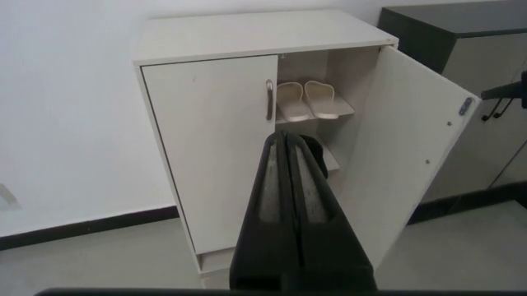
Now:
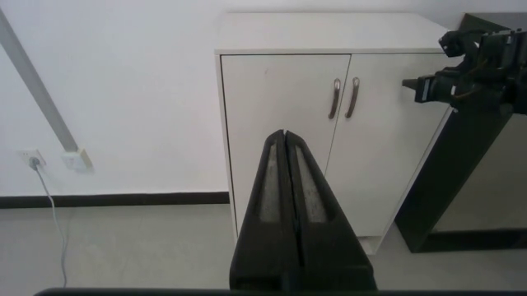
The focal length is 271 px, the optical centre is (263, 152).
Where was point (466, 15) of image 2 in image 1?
[383, 9]
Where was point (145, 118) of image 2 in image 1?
[74, 140]
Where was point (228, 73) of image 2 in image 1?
[152, 84]
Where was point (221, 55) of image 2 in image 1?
[142, 66]
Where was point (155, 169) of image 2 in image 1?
[95, 193]
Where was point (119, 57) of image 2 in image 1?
[30, 74]
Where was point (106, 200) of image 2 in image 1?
[41, 235]
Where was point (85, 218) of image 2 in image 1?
[16, 260]
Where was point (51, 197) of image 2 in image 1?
out of view
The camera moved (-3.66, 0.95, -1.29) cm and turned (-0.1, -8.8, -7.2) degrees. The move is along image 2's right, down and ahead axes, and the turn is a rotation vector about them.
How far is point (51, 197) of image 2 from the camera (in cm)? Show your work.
Same point in image 1: out of view, so can't triangulate
Depth ≈ 106.7 cm
